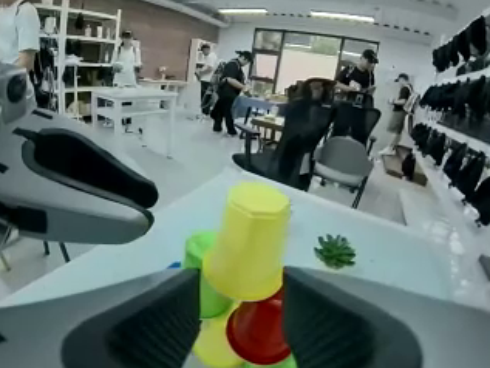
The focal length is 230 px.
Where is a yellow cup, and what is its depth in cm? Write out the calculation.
Position in the image: (243, 263)
Opposite edges: (217, 237), (284, 246)
Apparent size = sqrt((284 - 217)^2 + (246 - 237)^2) = 68 px
Physical size ≈ 5.2 cm
Depth = focal length * physical size / apparent size = 230 * 5.2 / 68 = 17.6 cm
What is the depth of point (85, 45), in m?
3.39
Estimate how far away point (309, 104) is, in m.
1.36
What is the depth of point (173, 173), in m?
2.43
